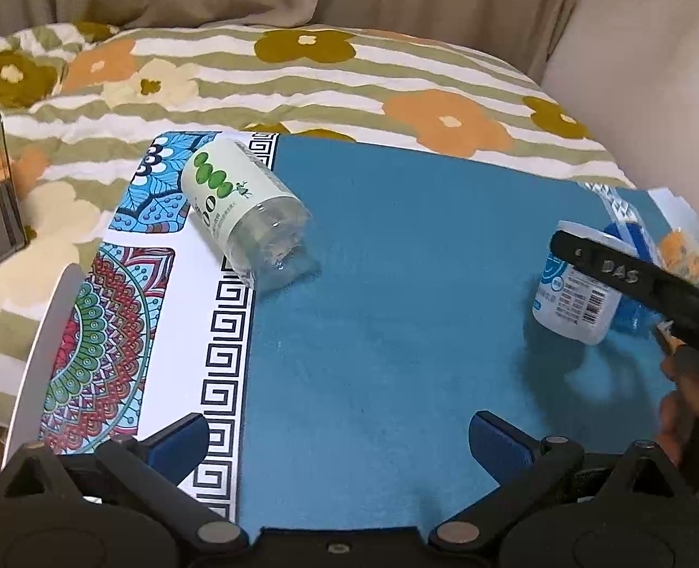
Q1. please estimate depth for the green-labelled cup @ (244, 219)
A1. 9.5 inches

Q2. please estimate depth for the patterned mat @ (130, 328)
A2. 9.5 inches

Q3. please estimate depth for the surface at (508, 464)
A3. 4.1 inches

